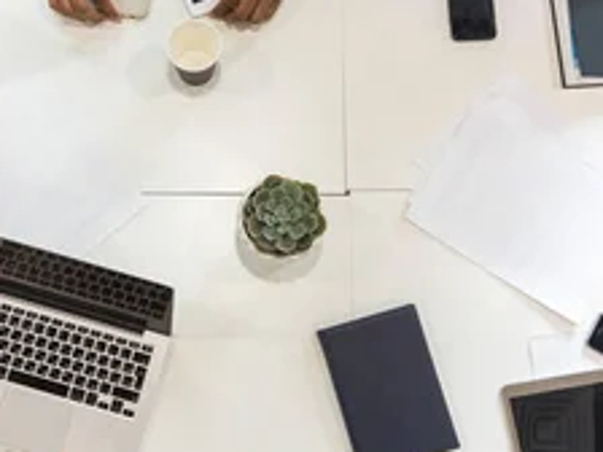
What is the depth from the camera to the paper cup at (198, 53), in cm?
159.2
